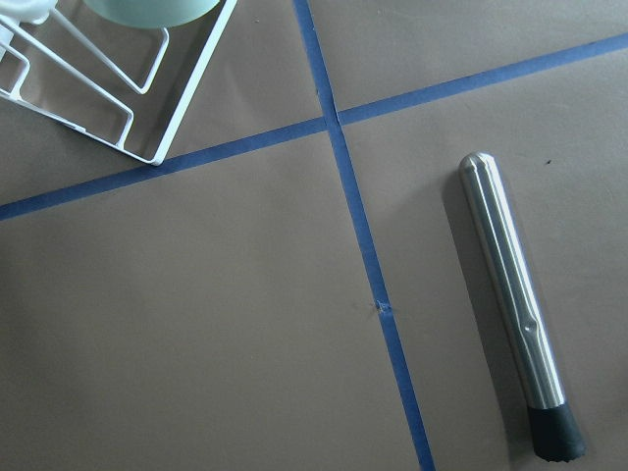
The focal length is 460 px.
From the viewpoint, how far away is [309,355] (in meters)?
0.32

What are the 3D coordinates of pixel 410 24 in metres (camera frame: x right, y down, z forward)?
(0.066, -0.146, 0.311)

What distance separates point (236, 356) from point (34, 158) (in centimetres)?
19.3

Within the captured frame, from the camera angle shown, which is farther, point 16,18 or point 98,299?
point 98,299

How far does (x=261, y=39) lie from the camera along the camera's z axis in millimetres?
310

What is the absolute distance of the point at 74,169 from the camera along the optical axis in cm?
31.1

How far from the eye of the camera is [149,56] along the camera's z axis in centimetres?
30.8

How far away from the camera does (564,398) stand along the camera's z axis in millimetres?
298

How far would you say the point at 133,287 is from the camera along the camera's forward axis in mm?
313

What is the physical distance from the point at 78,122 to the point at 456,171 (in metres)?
0.26

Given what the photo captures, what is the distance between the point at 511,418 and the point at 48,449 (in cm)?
32.2

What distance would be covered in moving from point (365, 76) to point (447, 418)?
0.24 meters

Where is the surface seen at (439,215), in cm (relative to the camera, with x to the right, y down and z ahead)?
(8.6, -1.6, 31.4)

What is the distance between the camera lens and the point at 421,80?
31.2 centimetres

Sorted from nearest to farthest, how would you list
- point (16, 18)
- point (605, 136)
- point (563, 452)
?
point (16, 18), point (563, 452), point (605, 136)

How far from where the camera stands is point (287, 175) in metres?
0.31

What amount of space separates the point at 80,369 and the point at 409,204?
0.25 meters

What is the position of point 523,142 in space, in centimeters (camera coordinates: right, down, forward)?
(14.4, -6.6, 31.4)

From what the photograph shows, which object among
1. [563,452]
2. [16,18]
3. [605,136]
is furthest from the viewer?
[605,136]

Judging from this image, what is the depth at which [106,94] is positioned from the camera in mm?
267

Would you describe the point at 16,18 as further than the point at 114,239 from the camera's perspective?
No

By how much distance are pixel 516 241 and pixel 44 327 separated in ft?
1.06
